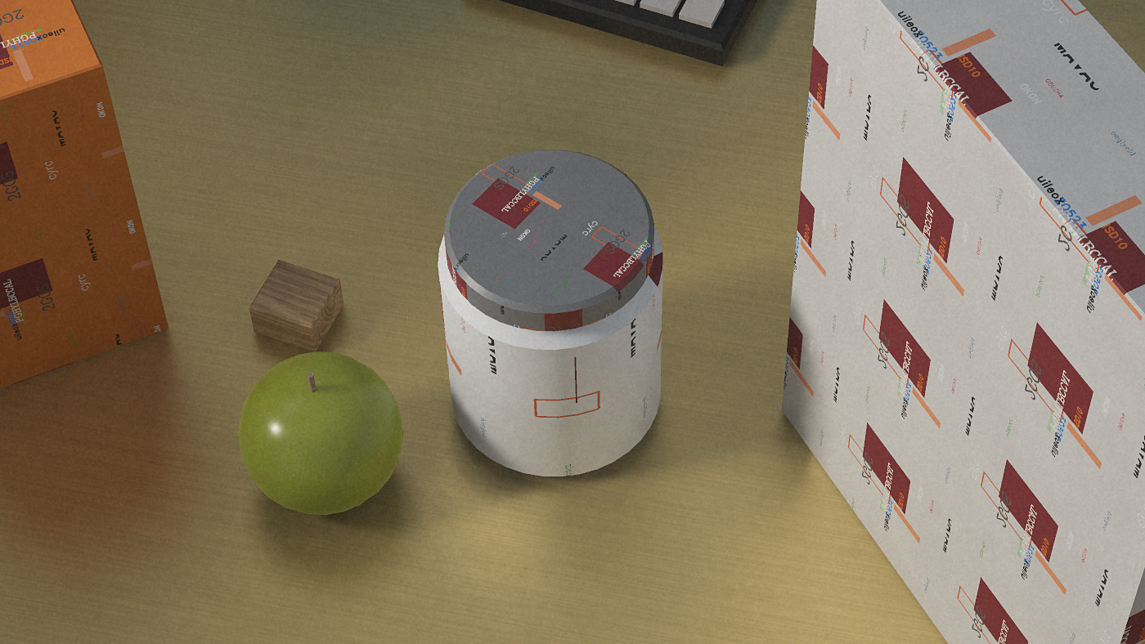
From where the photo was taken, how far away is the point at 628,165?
43.02 inches

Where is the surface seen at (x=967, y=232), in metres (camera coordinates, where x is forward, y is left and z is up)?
(0.786, -0.126, 0.028)

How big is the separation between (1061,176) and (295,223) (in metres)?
0.43

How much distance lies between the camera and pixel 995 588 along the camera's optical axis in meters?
0.88

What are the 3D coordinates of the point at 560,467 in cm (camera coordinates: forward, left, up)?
(98.3, 0.5, -5.8)

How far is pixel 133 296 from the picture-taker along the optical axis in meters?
1.02

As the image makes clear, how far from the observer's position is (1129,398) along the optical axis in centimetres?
73.1

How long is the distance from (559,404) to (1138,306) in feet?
0.97

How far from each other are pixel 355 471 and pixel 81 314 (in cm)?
14.6

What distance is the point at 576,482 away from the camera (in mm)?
994

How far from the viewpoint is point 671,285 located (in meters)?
1.05

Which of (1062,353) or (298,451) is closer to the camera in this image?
(1062,353)

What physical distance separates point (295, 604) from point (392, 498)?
0.06m

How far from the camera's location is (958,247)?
79.7cm

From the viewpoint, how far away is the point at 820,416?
3.195ft

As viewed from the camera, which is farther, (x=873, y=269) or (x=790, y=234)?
(x=790, y=234)

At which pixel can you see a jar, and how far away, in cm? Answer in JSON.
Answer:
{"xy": [552, 312], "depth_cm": 90.7}
